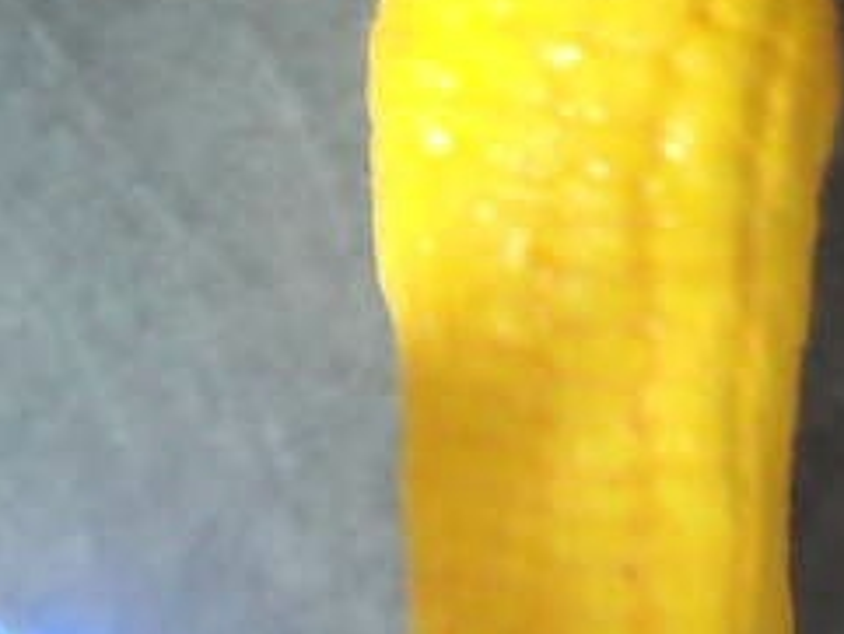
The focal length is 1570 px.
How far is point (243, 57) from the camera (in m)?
0.182
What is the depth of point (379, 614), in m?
0.186
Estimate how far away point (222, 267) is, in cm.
18.6
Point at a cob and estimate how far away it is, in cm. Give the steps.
Position in the image: (604, 443)
Edge pixels: (404, 506), (789, 506)
Size in the image = 789 - 404 = 385 px
Real size ~ 3.5 cm
Depth = focal length * real size / size in the image = 1570 * 3.5 / 385 = 14.3 cm
